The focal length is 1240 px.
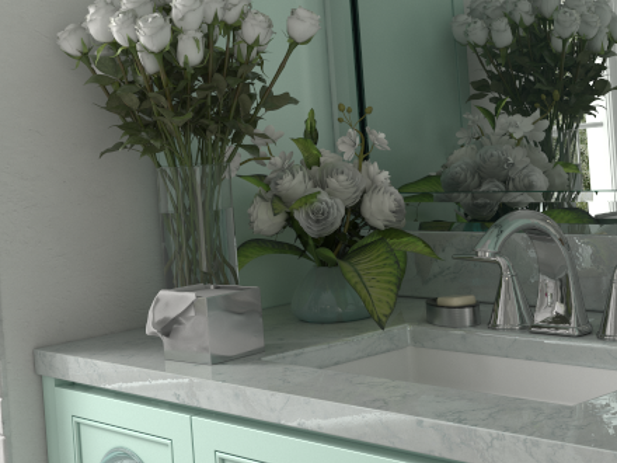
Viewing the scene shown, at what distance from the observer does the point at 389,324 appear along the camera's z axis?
2211mm

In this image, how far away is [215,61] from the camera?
6.90 ft

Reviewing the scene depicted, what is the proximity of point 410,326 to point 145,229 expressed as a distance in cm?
55

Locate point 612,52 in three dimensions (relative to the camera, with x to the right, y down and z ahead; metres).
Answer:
(0.52, -0.31, 2.11)

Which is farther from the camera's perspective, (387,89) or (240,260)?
(387,89)

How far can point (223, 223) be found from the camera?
84.4 inches

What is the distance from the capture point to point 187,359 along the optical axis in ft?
6.55

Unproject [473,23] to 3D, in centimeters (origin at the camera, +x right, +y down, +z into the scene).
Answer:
(31, -39, 233)

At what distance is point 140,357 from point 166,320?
0.35 feet

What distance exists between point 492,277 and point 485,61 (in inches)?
15.9

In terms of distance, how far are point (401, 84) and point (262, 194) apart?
1.33ft

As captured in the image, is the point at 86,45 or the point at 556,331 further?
the point at 86,45

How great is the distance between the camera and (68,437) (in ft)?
7.16

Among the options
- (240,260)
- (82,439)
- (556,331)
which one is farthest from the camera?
(240,260)

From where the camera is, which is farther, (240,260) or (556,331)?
(240,260)

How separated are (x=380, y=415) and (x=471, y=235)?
85cm

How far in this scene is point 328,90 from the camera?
2.62 meters

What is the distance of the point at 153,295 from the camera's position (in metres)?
2.40

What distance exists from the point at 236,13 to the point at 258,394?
67cm

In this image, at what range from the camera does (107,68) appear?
212 centimetres

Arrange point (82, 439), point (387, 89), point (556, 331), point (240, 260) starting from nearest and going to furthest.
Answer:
point (556, 331), point (82, 439), point (240, 260), point (387, 89)

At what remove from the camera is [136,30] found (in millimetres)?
1991

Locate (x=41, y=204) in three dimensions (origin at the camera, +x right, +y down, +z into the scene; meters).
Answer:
(-0.48, -0.05, 2.23)
